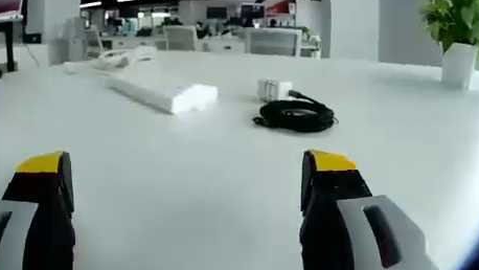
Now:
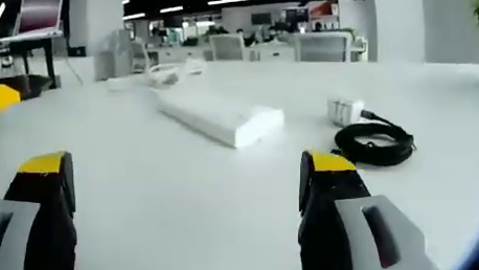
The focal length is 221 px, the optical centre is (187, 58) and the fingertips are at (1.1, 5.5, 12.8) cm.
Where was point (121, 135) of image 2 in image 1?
[77, 106]
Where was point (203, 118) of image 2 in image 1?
[146, 91]
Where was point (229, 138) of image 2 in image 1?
[167, 105]
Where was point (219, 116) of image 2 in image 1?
[160, 89]
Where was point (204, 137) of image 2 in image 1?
[147, 107]
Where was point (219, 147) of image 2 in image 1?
[159, 113]
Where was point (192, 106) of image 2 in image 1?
[139, 82]
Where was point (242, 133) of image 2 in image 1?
[178, 102]
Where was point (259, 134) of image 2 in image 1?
[194, 103]
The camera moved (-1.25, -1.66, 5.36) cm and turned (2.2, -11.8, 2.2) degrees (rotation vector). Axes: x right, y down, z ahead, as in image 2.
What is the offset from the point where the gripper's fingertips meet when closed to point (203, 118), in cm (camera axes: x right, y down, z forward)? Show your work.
Match in image 1: (146, 91)
Lens distortion: too large to triangulate
Depth ≈ 30.1 cm
Right of the camera ≈ 2.3 cm
Down from the camera ≈ 8.5 cm
Offset = (right, down, depth) − fingertips = (2.3, 8.5, 30.1) − (1.1, 5.5, 12.8) = (1.2, 3.0, 17.3) cm
Between the fingers? no
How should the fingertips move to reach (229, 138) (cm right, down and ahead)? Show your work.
Match in image 1: (167, 105)
Lens distortion: too large to triangulate
Depth ≈ 24.5 cm
Right of the camera ≈ 5.0 cm
Down from the camera ≈ 9.5 cm
Offset = (right, down, depth) − fingertips = (5.0, 9.5, 24.5) − (1.1, 5.5, 12.8) = (3.9, 4.0, 11.7) cm
Between the fingers? no
